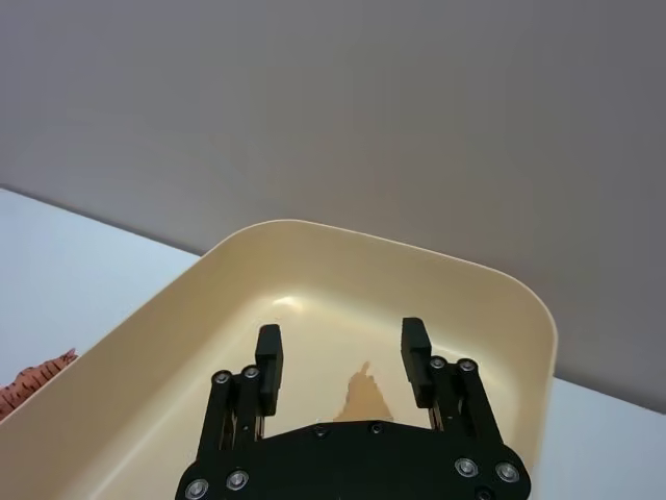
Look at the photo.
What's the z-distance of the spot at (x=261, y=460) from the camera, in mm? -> It's 107mm away.
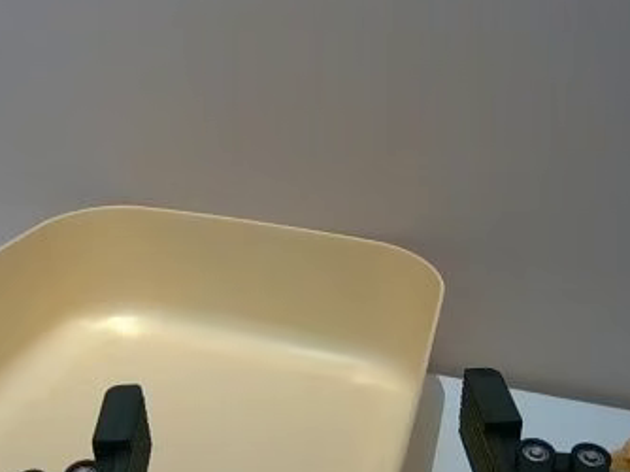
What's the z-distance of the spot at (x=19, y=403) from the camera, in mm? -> It's 410mm away.
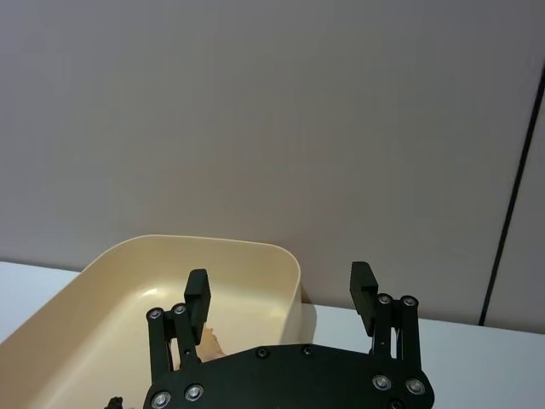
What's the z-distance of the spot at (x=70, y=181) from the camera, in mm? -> It's 411mm away.
